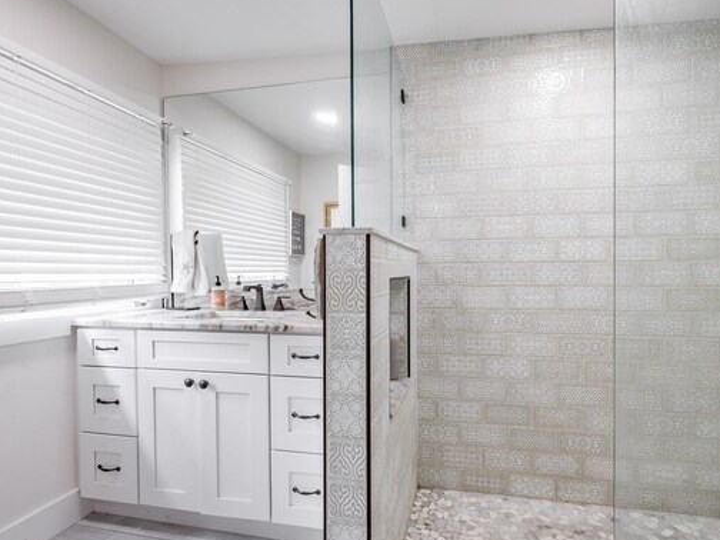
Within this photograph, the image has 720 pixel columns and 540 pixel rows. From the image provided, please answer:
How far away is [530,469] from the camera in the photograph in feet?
6.80

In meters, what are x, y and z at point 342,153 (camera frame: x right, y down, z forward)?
(-0.08, -0.56, 2.17)

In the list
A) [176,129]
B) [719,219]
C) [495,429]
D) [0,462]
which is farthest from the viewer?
[176,129]

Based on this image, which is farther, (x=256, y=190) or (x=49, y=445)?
(x=256, y=190)

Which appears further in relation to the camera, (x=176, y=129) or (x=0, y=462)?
(x=176, y=129)

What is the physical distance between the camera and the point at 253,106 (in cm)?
234

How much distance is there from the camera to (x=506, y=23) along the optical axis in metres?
1.98

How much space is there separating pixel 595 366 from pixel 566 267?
479 millimetres

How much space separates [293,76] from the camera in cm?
230

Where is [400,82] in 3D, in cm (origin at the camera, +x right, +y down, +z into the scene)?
(20, -91, 215)

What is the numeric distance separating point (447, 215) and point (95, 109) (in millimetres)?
1724

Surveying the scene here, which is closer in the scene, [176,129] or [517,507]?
[517,507]

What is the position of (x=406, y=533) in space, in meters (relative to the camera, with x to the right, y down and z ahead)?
(0.20, 1.08, 1.81)

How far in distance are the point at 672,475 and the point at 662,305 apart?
0.51 metres

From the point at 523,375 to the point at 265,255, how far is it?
142 centimetres

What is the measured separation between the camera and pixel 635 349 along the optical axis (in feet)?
4.10

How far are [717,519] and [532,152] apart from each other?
1.56 metres

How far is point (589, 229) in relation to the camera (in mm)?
1986

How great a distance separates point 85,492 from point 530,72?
2756 mm

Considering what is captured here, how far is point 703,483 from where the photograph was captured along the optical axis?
120cm

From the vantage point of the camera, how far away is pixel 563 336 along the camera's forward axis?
2.03m

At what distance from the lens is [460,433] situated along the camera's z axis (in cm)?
218

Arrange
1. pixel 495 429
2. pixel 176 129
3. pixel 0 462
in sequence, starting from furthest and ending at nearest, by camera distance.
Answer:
pixel 176 129
pixel 495 429
pixel 0 462
